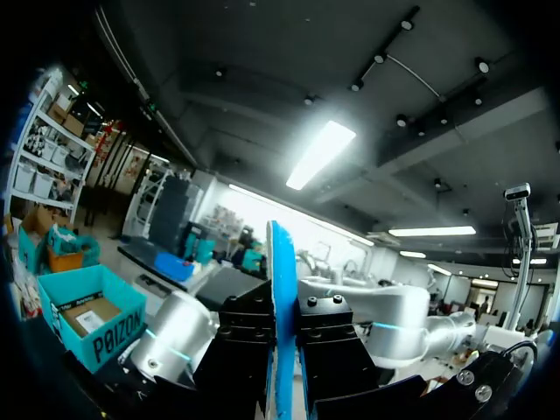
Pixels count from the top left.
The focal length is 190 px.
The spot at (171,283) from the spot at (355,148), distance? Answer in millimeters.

Roughly 2829 millimeters

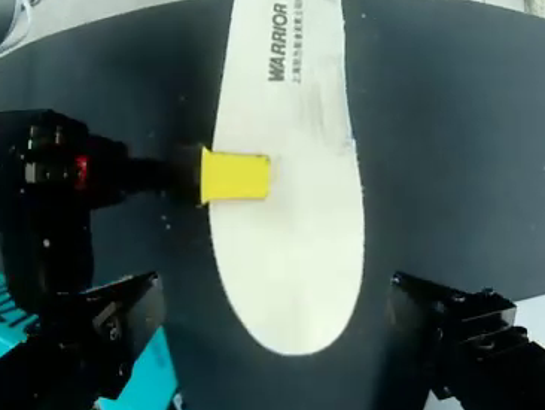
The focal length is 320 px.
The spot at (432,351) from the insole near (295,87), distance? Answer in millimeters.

Roughly 142 millimeters

